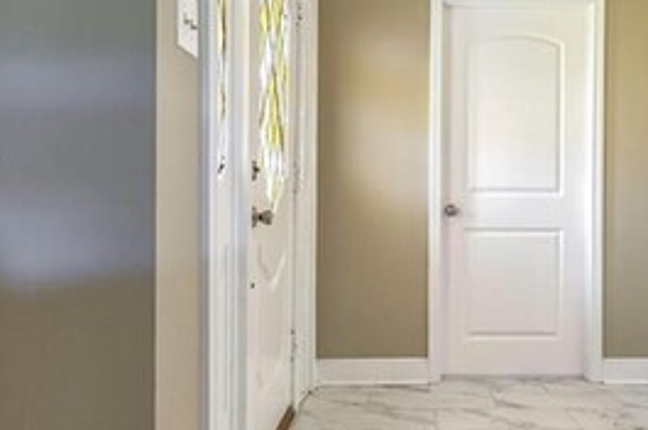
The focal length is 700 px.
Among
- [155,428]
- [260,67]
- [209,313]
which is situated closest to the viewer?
[155,428]

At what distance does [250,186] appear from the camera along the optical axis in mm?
2190

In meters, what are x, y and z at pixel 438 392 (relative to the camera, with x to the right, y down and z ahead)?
(0.57, 0.86, 3.32)

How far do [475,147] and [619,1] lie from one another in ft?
3.49

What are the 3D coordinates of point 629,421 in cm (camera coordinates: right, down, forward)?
(129, 87, 275)

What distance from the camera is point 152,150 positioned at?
129cm

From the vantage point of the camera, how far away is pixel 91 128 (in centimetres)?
129

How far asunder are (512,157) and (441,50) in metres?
0.67

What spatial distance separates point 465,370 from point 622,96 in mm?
1646

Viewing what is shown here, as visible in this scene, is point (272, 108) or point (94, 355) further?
point (272, 108)

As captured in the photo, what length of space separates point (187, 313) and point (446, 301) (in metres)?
2.33

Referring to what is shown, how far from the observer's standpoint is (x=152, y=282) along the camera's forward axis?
4.21 feet

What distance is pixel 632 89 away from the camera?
3421 millimetres

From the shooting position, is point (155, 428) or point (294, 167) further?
point (294, 167)

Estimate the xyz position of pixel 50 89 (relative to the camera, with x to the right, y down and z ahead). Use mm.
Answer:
(-464, -219, 1307)

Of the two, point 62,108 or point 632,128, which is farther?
point 632,128

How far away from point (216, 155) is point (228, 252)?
46cm

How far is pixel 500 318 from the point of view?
357 cm

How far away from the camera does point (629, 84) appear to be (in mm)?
3423

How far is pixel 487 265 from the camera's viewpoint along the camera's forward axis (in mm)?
3576

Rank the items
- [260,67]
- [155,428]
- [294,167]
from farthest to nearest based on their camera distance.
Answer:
[294,167]
[260,67]
[155,428]

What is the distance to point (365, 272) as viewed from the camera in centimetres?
355

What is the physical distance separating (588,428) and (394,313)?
1.16 metres
